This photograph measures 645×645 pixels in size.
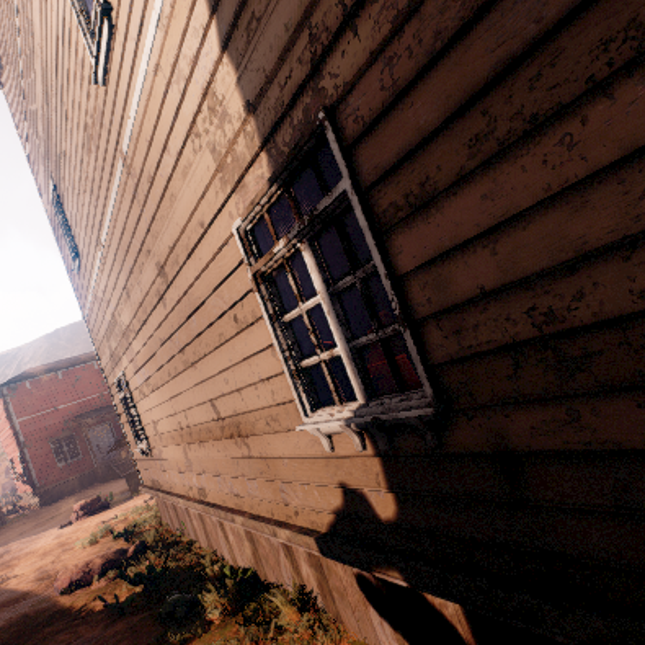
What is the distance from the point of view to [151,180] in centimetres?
494

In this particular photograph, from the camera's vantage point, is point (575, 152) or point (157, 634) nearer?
point (575, 152)

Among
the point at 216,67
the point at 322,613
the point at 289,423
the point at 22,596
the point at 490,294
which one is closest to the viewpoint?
the point at 490,294

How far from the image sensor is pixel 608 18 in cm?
146

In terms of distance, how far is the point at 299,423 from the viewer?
373cm

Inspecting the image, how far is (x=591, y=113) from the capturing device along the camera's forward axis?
1.56m

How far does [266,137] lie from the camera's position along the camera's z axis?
119 inches

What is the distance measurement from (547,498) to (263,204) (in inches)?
89.4

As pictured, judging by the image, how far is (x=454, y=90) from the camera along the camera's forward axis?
190cm

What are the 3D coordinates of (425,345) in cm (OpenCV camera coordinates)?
(46, 11, 240)

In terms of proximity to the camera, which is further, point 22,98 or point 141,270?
point 22,98

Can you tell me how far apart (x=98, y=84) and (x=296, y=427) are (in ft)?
13.9

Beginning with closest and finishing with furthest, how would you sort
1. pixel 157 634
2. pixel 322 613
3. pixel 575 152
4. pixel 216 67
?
pixel 575 152, pixel 216 67, pixel 322 613, pixel 157 634

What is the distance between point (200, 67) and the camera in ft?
11.4

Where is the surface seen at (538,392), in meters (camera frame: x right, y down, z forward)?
(0.78, 0.26, 1.96)

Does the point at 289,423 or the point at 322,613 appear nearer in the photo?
the point at 289,423

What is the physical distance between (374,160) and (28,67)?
8.86 meters

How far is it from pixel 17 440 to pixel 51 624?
994 inches

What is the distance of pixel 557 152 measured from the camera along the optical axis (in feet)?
5.47

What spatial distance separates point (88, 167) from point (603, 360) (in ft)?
23.2

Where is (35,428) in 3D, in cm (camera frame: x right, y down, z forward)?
(-1621, 601, 2830)

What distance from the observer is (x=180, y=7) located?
137 inches

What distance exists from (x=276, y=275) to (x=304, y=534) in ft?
6.62
